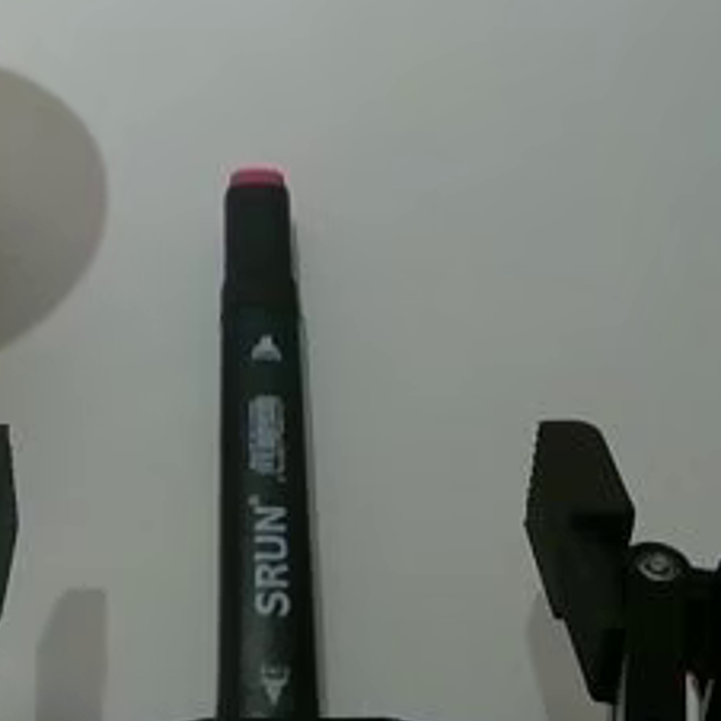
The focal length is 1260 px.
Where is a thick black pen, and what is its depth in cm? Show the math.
Location: (269, 569)
Edge pixels: (221, 443), (304, 443)
Size in pixels = 304 - 221 = 83 px
Real size ≈ 1.4 cm
Distance from the camera = focal length × real size / size in pixels = 1260 × 1.4 / 83 = 21.3 cm
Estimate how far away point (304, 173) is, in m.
0.280
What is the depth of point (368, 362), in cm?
24.6
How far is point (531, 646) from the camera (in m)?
0.208
